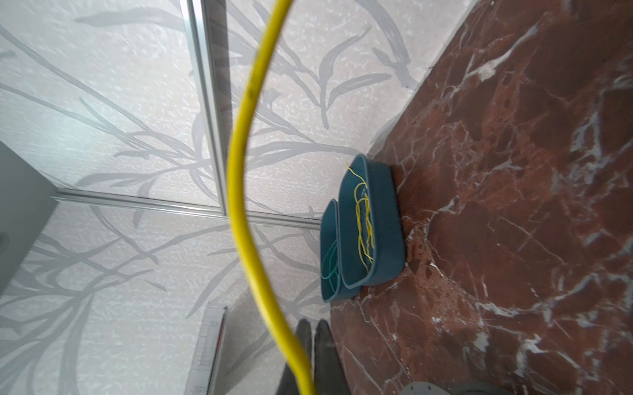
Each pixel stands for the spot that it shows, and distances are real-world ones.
Q1. For the log: distance between the spot at pixel column 316, row 121 and the spot at pixel column 447, row 89? Round it.
A1. It's about 0.27 meters.

Q2. Which is closer: the spot at pixel column 487, row 227, the spot at pixel column 447, row 89?
A2. The spot at pixel column 487, row 227 is nearer.

Q3. Tell me whether the spot at pixel column 316, row 121 is closer to the camera than the spot at pixel column 376, row 387.
A3. no

Q4. what depth is the spot at pixel column 40, row 297 at
Round it.
A4. It's 0.64 meters away.

